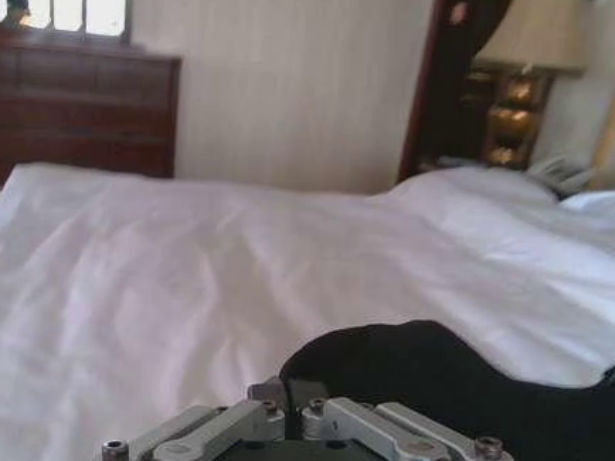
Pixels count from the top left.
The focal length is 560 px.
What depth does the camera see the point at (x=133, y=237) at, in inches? Around 38.5 in.
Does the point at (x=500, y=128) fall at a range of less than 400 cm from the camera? yes
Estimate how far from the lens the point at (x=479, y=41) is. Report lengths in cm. It's roughly 340.1 cm from the lens.
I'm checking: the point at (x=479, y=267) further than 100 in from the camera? no
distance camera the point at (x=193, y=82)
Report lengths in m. Its depth is about 3.202 m.
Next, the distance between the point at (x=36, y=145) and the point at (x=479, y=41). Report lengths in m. They're about 2.523 m apart.
